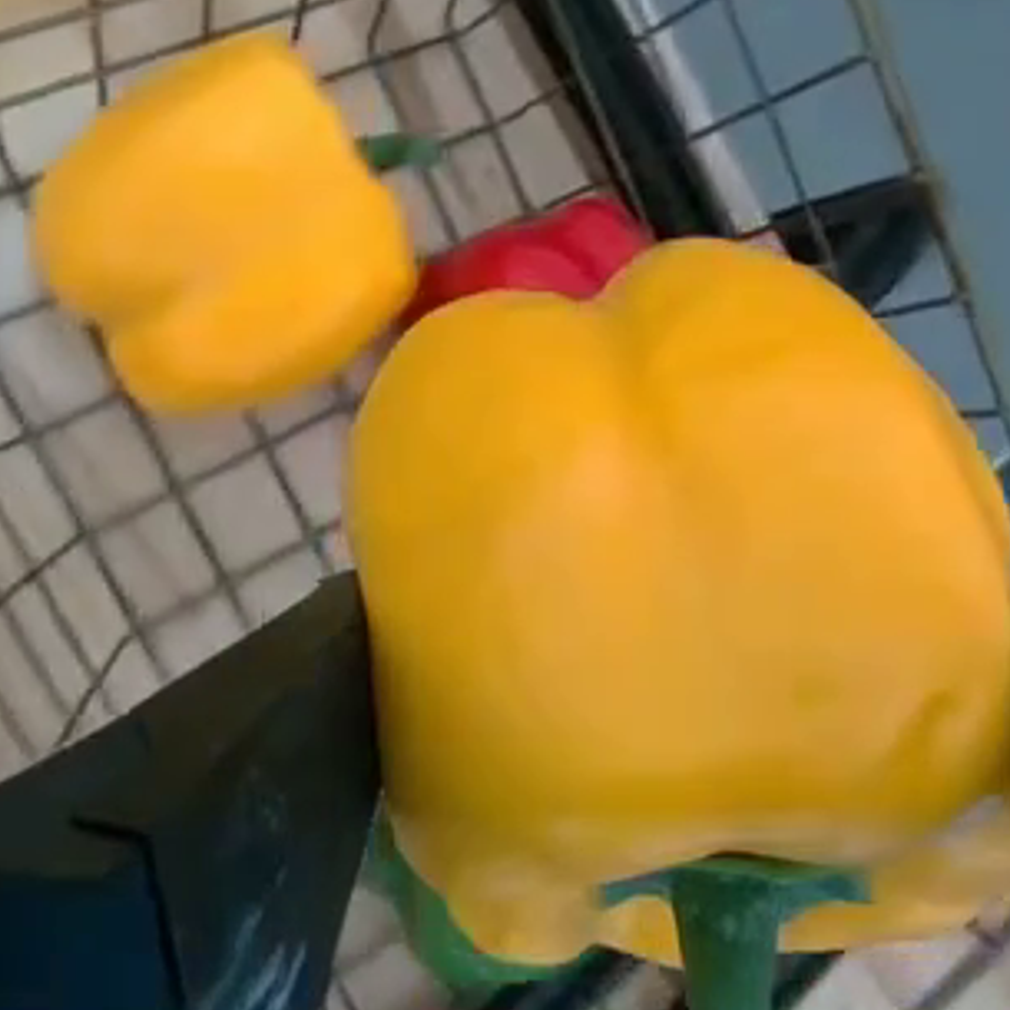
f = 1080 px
From the image, the width of the yellow pepper seen at (223,240) is estimated at 6.8 cm.
The red pepper seen at (554,253) is at a depth of 26.4 cm.
